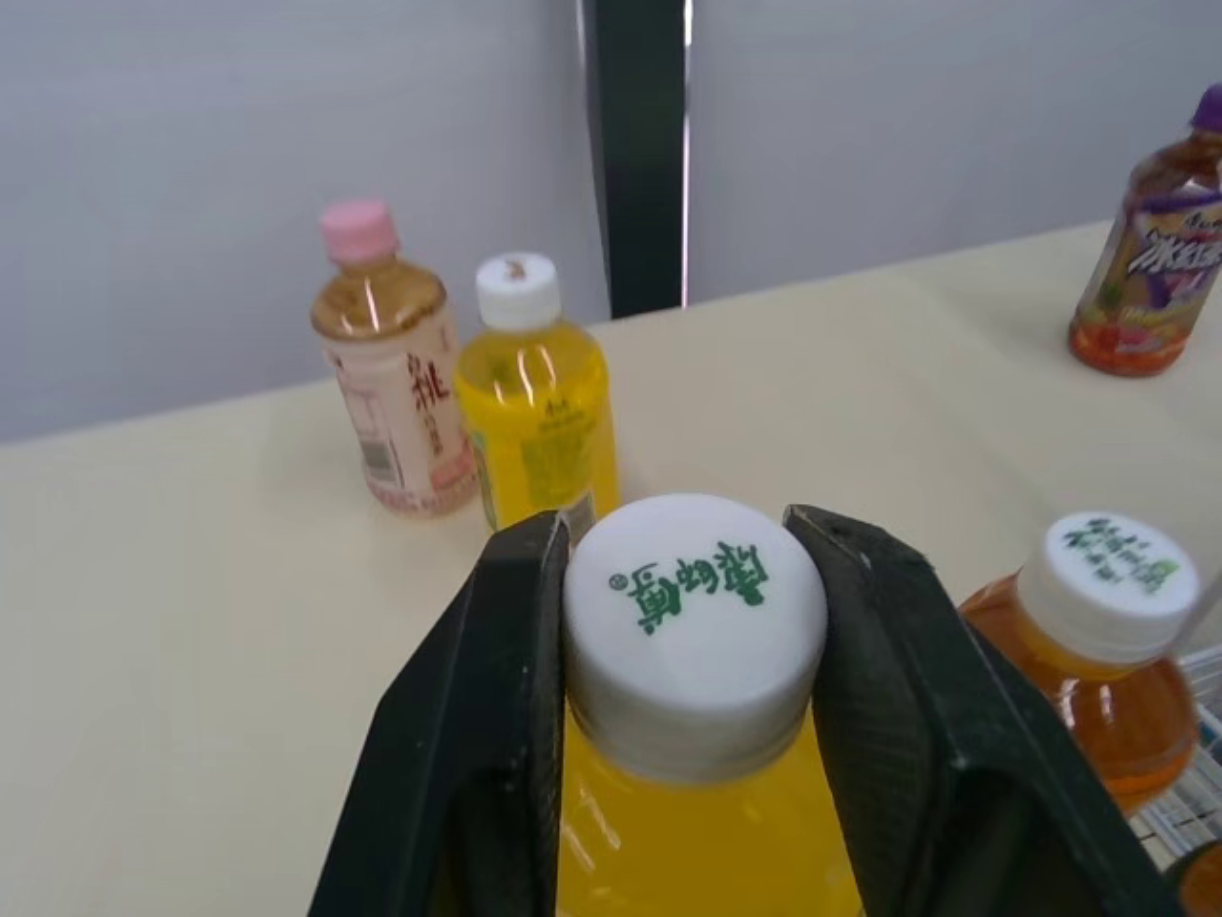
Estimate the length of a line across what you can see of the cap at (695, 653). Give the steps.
Physical span ≈ 3.3 cm
Endpoints: (695, 495), (695, 782)
Apparent span = 782 - 495 = 287 px
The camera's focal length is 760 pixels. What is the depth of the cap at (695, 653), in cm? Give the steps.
Depth = focal length · physical span / apparent span = 760 · 3.3 / 287 = 8.7 cm
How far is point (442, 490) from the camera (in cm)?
38.2
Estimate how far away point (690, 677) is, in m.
0.076
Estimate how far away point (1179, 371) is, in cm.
45.5
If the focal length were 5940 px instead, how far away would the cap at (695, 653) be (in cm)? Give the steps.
Depth = focal length · physical span / apparent span = 5940 · 3.3 / 287 = 68.3 cm
